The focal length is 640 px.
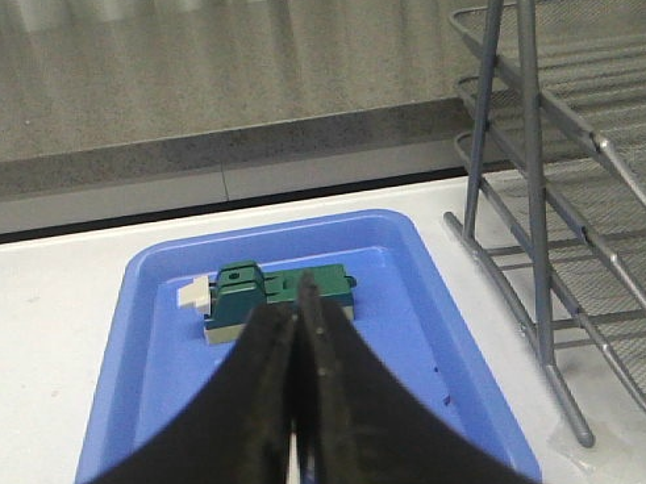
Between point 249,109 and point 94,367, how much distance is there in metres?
0.320

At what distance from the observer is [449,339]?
0.461m

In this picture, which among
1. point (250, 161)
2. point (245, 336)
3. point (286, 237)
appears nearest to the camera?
point (245, 336)

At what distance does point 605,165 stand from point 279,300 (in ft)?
0.853

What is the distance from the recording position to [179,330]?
1.762ft

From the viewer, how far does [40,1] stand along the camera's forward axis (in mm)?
1132

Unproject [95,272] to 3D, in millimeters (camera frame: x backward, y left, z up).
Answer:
(-628, 223, -30)

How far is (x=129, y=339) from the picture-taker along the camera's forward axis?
501 mm

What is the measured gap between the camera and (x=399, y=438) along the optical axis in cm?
7.5

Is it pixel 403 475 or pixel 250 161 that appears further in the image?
pixel 250 161

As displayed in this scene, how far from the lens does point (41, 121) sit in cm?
73.4

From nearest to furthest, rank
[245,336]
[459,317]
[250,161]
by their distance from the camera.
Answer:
[245,336] → [459,317] → [250,161]

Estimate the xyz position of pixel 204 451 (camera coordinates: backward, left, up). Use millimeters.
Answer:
(-73, 13, -23)

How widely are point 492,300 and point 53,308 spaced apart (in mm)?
386

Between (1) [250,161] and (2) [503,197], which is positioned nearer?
(2) [503,197]

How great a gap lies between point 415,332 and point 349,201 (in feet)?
0.724

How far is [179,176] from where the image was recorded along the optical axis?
26.70 inches

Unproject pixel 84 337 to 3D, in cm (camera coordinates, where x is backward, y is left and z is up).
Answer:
(-54.7, 20.1, -8.0)

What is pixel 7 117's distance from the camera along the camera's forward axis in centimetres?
75.6

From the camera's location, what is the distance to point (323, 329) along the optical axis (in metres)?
0.104

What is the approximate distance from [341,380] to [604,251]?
12.01 inches

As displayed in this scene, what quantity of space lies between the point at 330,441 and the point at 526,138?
35.2 cm

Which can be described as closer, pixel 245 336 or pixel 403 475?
pixel 403 475
